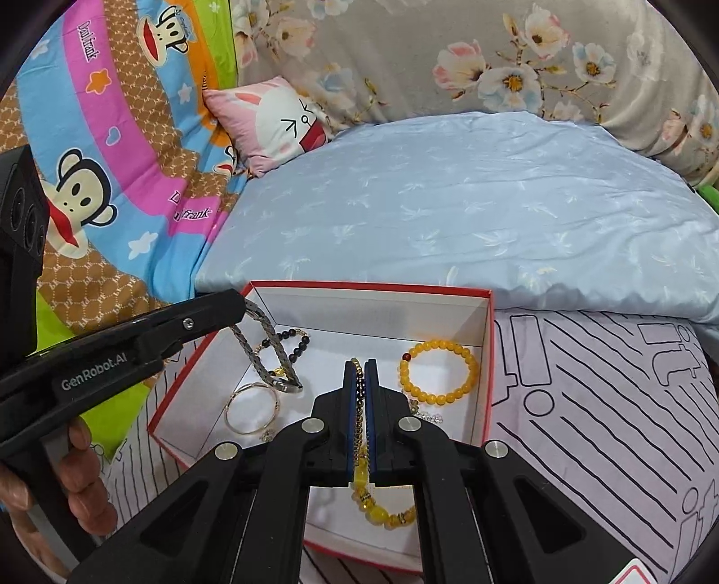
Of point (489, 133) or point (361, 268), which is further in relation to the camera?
point (489, 133)

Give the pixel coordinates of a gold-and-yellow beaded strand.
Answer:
[377, 514]

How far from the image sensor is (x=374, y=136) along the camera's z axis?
0.726 meters

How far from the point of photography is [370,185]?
452 millimetres

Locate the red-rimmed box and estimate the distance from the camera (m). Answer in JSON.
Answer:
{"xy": [372, 289], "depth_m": 0.224}

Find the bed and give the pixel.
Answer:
(606,382)

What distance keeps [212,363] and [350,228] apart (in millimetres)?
233

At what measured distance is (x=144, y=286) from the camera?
1.133ft

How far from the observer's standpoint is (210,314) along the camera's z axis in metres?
0.118

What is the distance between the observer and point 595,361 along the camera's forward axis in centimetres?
17.5

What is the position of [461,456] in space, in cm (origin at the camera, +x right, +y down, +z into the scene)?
(2.9, 4.5, 6.9)

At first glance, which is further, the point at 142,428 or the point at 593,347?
the point at 142,428

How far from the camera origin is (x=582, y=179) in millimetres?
350

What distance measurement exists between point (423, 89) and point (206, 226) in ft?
2.582

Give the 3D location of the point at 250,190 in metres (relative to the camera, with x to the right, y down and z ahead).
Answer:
(-0.277, -0.282, 0.624)

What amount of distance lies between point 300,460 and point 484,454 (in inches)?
1.95

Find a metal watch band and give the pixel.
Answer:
[265,346]

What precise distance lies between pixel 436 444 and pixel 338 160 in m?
0.684

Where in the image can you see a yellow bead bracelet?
[438,373]

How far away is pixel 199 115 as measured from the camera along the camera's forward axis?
0.562m

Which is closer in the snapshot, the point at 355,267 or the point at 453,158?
the point at 355,267

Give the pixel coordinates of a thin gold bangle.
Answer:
[252, 409]

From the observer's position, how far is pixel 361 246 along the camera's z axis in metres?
0.318
